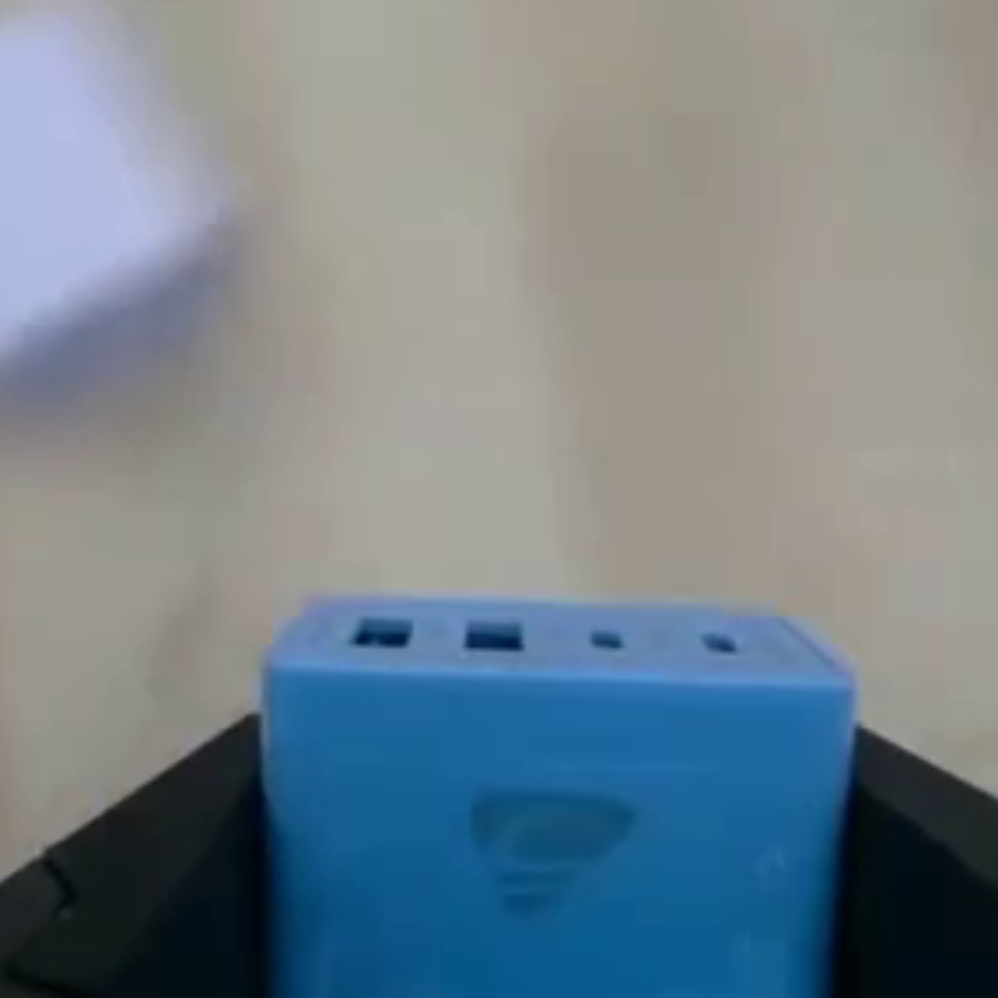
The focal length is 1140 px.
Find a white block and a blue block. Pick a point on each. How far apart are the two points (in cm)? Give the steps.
White block: at (26, 183), depth ≈ 15.4 cm
Blue block: at (555, 768), depth ≈ 8.4 cm
Offset across the image ≈ 9.3 cm
Depth offset = 15.4 - 8.4 = 7.0 cm
Distance = √(offset across the image² + depth offset²) = √(9.3² + 7.0²) = 11.6 cm
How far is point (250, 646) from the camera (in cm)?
17.5
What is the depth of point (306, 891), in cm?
8.6
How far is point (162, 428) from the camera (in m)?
0.18
